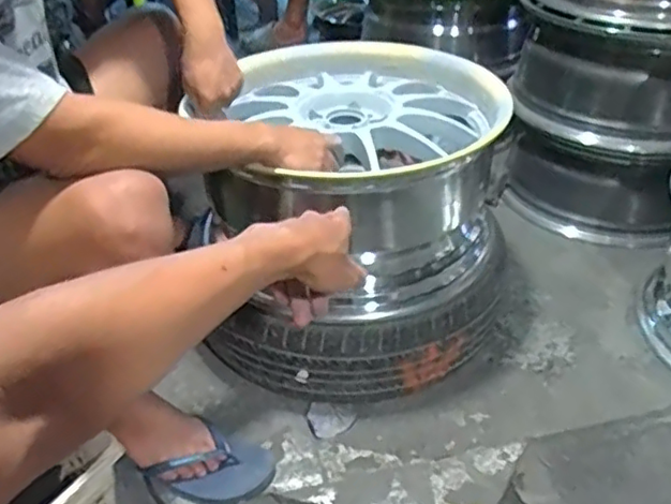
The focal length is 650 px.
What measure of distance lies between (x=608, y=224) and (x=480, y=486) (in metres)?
0.739

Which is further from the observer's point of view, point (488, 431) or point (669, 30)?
point (669, 30)

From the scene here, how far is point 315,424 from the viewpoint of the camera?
1008mm

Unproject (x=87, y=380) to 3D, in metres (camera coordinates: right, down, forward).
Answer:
(-0.117, 0.060, 0.308)

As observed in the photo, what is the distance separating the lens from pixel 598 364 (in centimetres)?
109.6

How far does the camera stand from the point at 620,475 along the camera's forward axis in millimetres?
917

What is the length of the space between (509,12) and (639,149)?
52.2 centimetres

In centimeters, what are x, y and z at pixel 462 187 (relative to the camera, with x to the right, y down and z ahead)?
(18.9, -9.7, 97.6)

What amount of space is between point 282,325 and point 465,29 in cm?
100.6

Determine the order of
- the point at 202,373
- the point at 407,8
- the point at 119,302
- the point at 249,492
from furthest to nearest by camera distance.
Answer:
the point at 407,8
the point at 202,373
the point at 249,492
the point at 119,302

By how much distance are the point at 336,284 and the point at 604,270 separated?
94.5 cm

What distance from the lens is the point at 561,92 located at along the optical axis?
1.324 m

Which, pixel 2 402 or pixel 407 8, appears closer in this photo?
pixel 2 402

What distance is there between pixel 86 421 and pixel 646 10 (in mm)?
1274

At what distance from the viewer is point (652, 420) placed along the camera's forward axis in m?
0.992

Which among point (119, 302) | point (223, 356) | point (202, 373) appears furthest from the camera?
point (202, 373)

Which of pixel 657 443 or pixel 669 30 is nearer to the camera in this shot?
pixel 657 443

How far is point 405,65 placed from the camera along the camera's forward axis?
1168 mm

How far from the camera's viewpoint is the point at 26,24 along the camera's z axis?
801 millimetres

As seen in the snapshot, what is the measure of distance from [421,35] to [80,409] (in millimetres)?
1510

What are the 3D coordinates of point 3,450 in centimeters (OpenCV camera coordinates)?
(-13.4, 8.1, 26.5)

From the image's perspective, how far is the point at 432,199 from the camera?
3.084ft

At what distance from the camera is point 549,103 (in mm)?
1355
